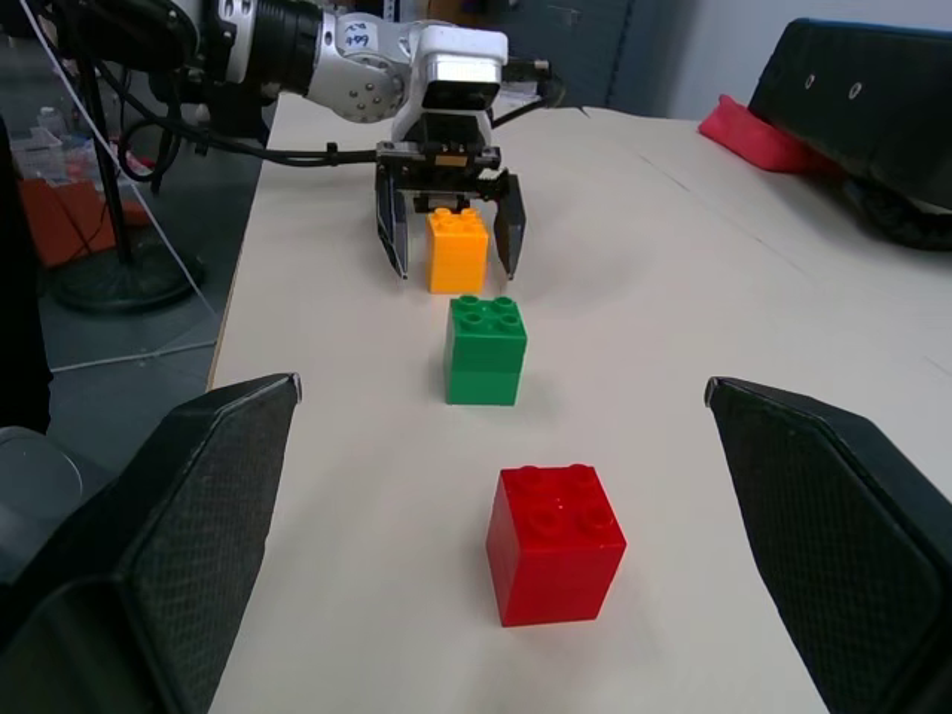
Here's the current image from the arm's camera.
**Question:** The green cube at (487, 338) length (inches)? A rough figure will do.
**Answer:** 2 inches

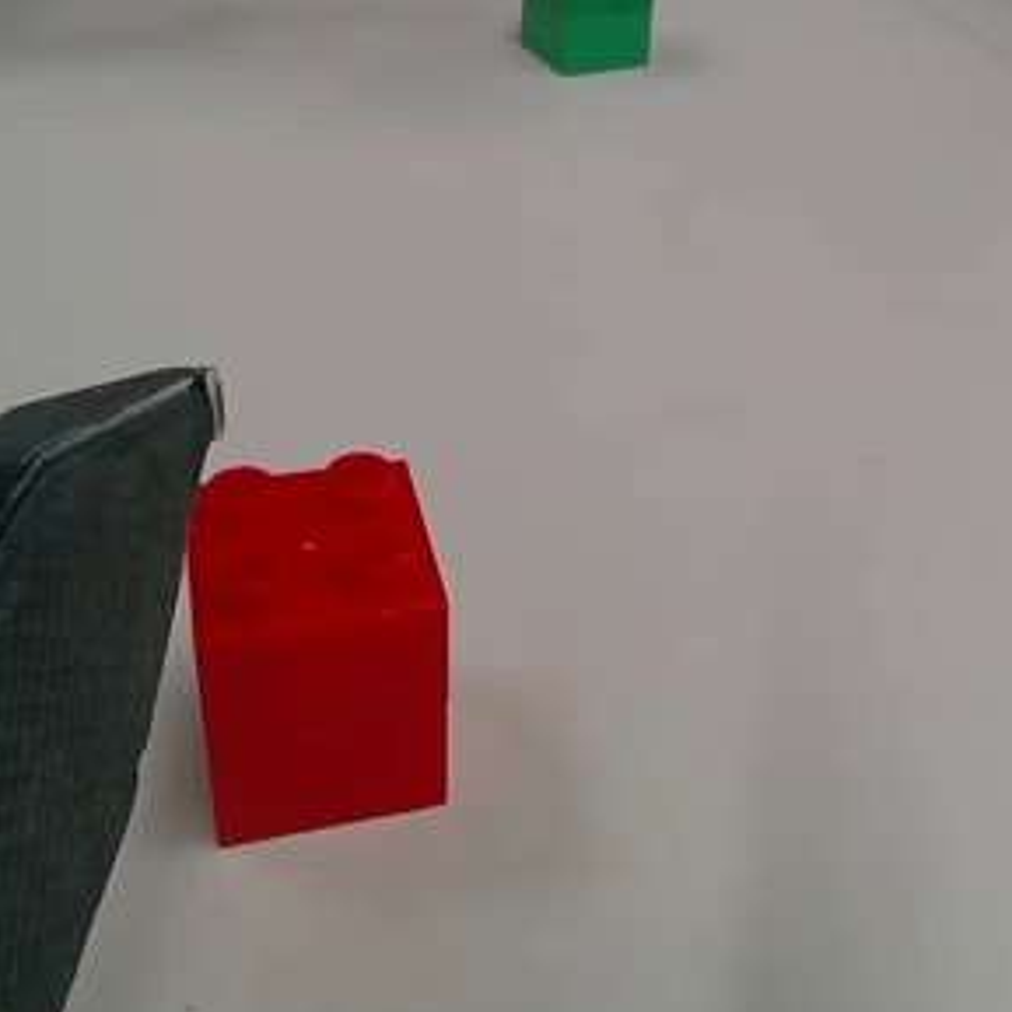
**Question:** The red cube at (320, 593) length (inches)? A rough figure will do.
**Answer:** 2 inches

